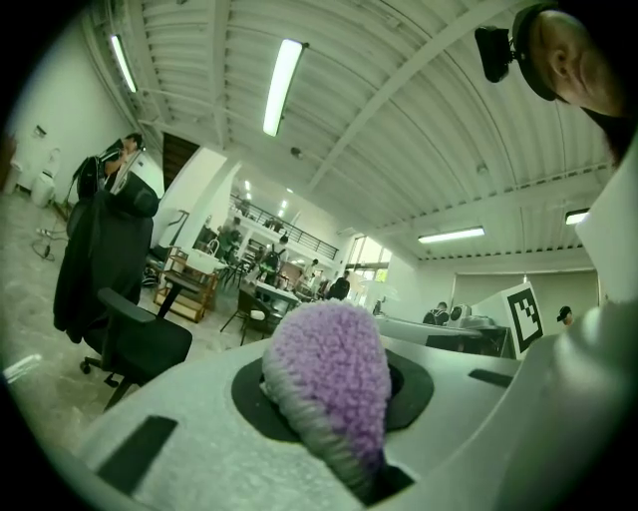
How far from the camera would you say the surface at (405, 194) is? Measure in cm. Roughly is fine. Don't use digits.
two hundred twenty-eight centimetres
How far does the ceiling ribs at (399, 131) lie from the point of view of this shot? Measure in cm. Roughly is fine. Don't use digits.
one hundred thirty-six centimetres
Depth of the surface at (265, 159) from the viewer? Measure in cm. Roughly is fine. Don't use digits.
two hundred sixty centimetres
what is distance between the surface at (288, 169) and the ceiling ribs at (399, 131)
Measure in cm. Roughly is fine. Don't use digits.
two hundred fifteen centimetres
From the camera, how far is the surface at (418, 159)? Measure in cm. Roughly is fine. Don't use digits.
one hundred fifty-nine centimetres
